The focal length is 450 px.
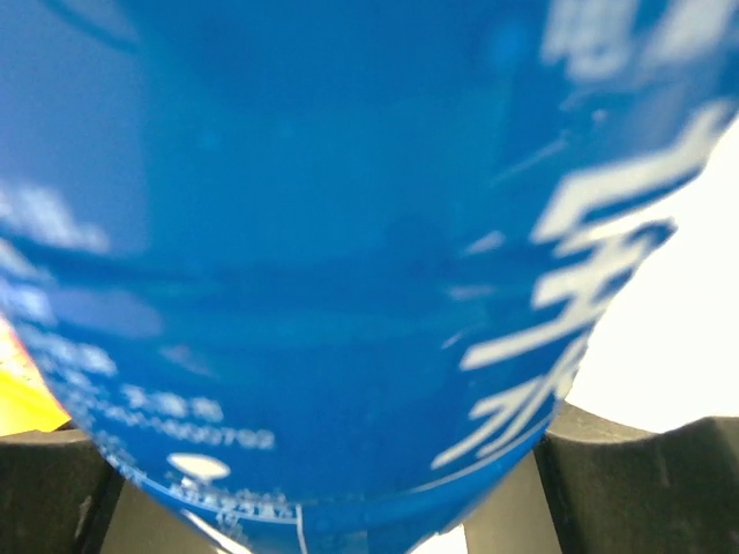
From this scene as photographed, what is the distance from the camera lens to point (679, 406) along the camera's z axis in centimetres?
23.5

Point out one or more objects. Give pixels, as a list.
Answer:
- blue-labelled bottle [346, 254]

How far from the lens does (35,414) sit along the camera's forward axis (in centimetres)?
23.6

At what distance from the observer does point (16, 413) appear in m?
0.238

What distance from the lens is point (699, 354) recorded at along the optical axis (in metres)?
0.242

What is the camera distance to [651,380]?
0.786 feet

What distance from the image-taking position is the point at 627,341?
24.6 cm

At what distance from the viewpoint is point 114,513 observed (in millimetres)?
76

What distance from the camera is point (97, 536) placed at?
7.4cm
